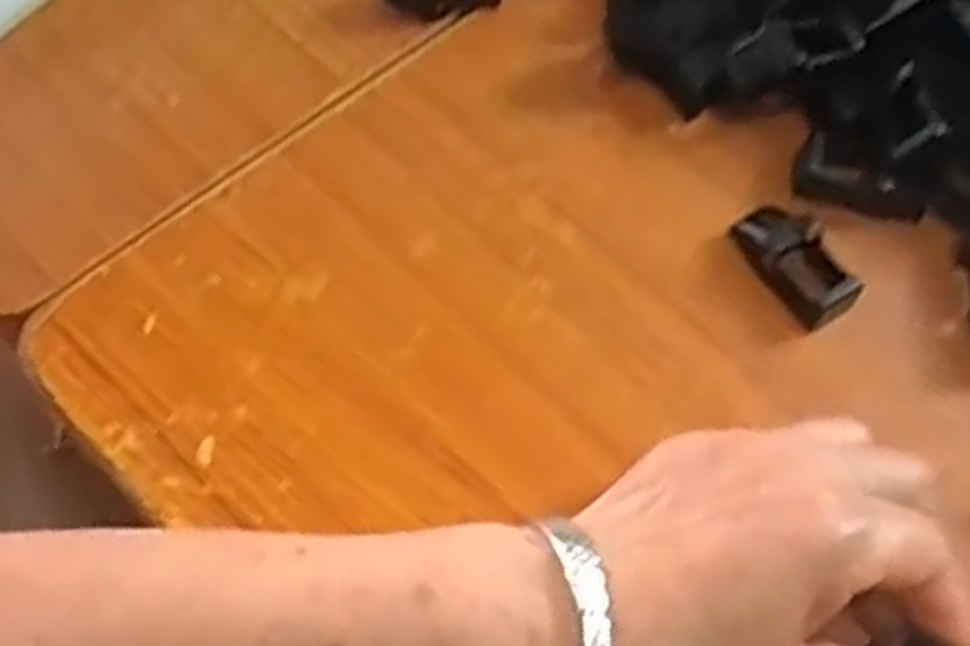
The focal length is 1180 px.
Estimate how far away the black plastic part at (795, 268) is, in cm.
42.7
